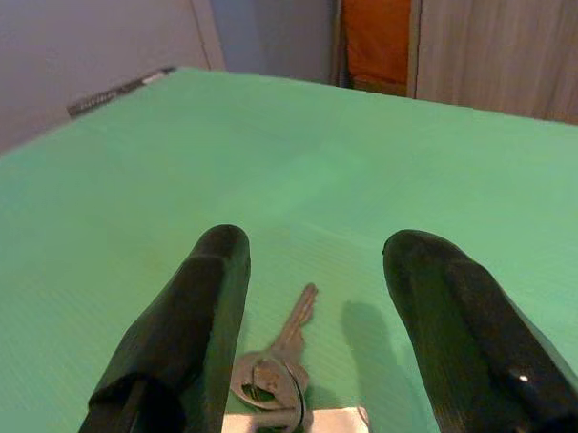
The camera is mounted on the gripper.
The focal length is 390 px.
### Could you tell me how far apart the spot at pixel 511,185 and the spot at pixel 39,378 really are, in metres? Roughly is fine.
around 0.25 m

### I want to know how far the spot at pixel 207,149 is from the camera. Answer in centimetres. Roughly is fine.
around 31 cm

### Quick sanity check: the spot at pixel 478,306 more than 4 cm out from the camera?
yes

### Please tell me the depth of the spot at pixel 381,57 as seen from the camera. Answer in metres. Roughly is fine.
around 0.88 m

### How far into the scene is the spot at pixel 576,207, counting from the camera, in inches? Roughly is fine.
around 8 in

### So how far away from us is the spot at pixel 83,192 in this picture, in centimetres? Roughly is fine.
around 29 cm

